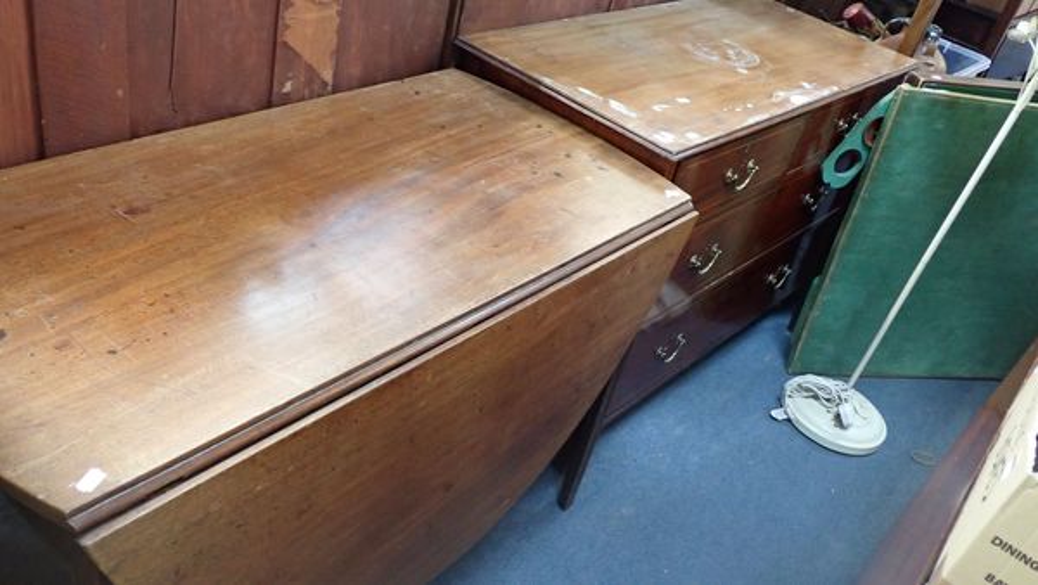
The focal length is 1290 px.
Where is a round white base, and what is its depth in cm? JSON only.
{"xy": [831, 426], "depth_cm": 301.9}
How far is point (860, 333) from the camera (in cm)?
313.7
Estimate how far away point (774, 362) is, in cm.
320.3
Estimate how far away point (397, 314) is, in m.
1.913
